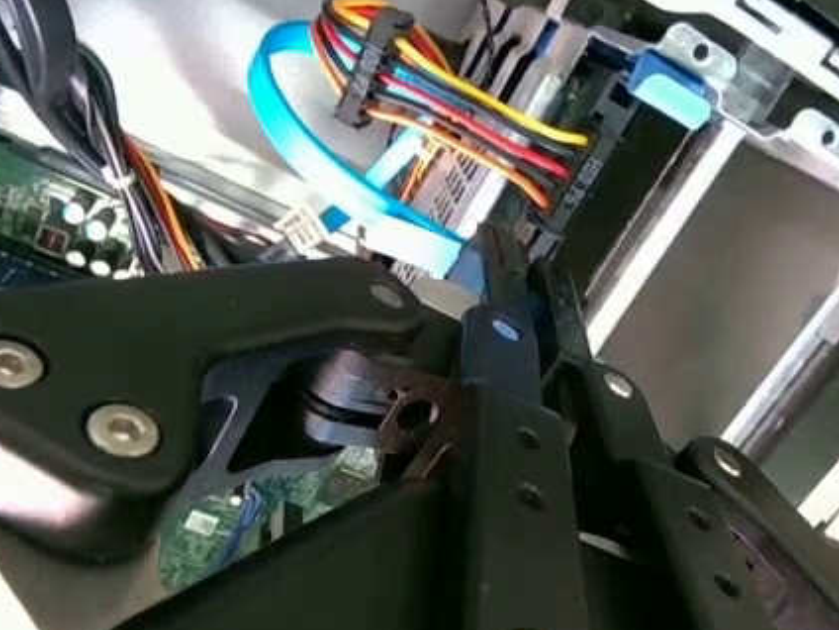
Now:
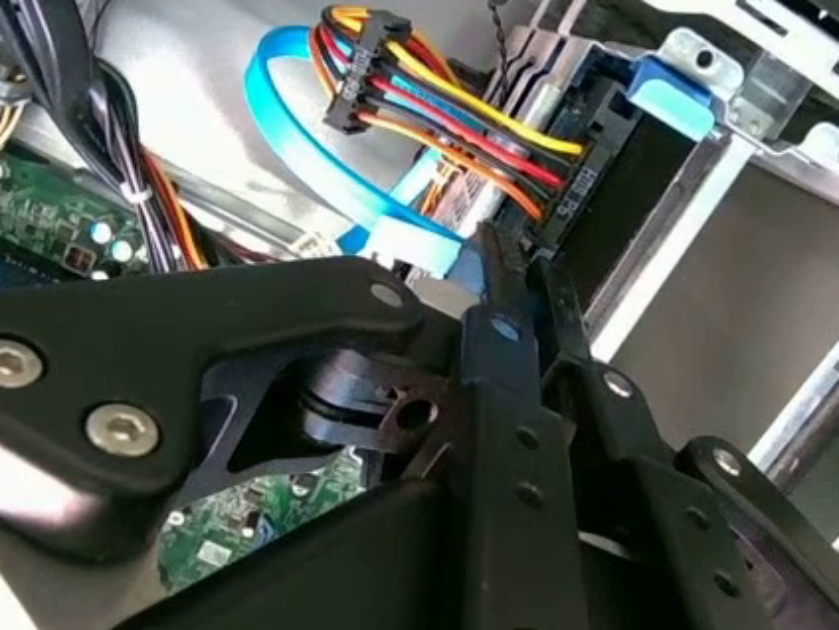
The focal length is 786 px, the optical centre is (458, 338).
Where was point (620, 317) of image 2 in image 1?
[617, 296]
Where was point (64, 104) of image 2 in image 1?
[47, 93]
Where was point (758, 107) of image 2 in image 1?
[745, 93]
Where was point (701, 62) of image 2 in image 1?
[697, 55]
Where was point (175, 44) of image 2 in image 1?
[138, 16]
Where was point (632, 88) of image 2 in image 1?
[633, 81]
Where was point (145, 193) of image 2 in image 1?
[128, 177]
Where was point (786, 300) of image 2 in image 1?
[759, 263]
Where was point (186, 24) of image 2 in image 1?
out of view
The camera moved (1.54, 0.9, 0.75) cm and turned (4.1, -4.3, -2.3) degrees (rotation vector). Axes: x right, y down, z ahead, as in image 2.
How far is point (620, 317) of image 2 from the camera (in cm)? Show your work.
In image 1: (617, 296)
Lens distortion: small
Without the rotation = (617, 296) rotated by (-4.1, 4.3, 2.3) degrees = (680, 360)
Parallax in x = 680 - 620 = 60 px
Pixels from centre = 680 - 458 = 222 px
Depth = (focal length * move right - pixels from centre * move ahead) / parallax = (786 * 1.54 - 222 * 0.75) / 60 = (1210.44 - 166.5) / 60 = 1043.94 / 60 = 17.4 cm
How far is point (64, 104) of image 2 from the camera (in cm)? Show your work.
In image 1: (47, 93)
Lens distortion: small
Without the rotation = (47, 93) rotated by (-4.1, 4.3, 2.3) degrees = (135, 147)
Parallax in x = 135 - 64 = 71 px
Pixels from centre = 135 - 458 = -323 px
Depth = (focal length * move right - pixels from centre * move ahead) / parallax = (786 * 1.54 - (-323) * 0.75) / 71 = (1210.44 - (-242.25)) / 71 = 1452.69 / 71 = 20.5 cm
